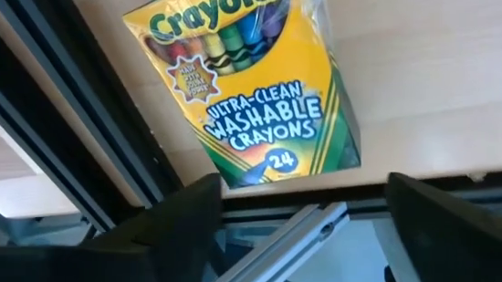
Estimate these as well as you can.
- gripper line to the crayon box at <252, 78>, vertical (wrist cam): Up: 36mm.
- the crayon box ahead of fingertips along the gripper's axis: 28mm.
- lateral correction for the crayon box: Left: 18mm.
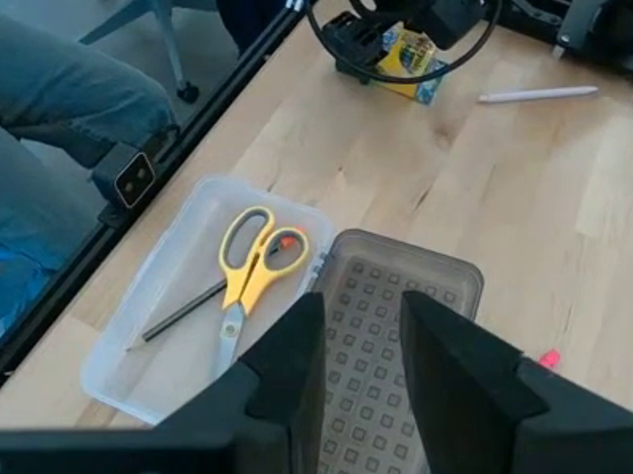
- the dark pencil at <182, 314> ahead of fingertips along the gripper's axis: 300mm.
- lateral correction for the dark pencil at <182, 314>: Left: 129mm.
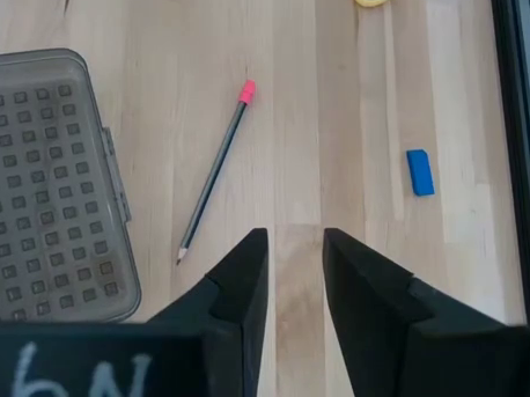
- the red-tipped pencil at <212, 177> ahead of fingertips along the gripper's axis: 225mm.
- lateral correction for the red-tipped pencil at <212, 177>: Left: 47mm.
